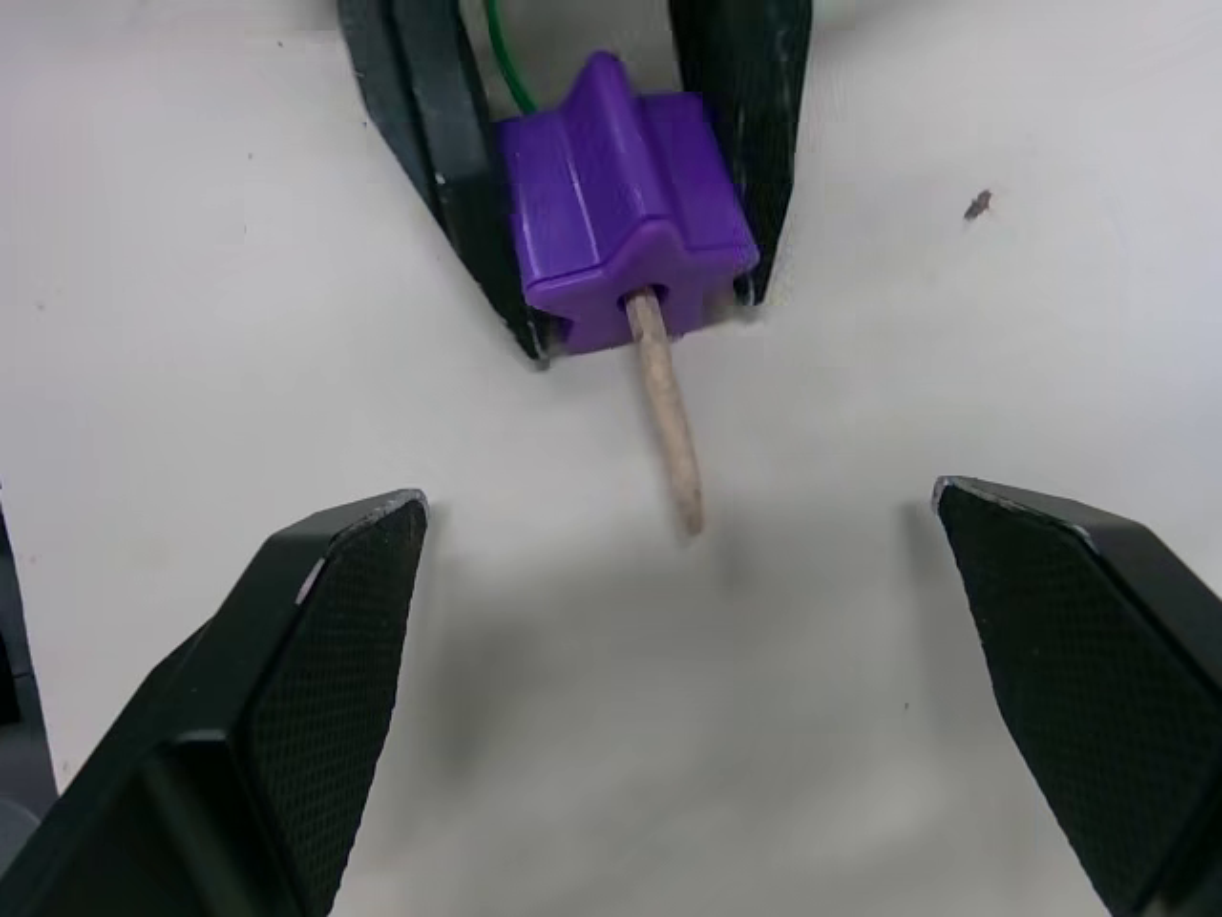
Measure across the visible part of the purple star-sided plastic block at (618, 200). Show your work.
Physical size ≈ 3.1 cm
Edge pixels: (515, 239), (722, 162)
Size in pixels = √((722 - 515)² + (239 - 162)²) = 221 px
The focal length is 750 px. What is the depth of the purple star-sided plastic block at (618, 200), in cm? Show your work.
Distance = focal length × physical size / size in pixels = 750 × 3.1 / 221 = 10.5 cm
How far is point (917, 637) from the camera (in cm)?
10.7
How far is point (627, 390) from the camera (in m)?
0.119
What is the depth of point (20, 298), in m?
0.119
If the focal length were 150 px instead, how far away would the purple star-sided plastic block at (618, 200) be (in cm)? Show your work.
Distance = focal length × physical size / size in pixels = 150 × 3.1 / 221 = 2.1 cm
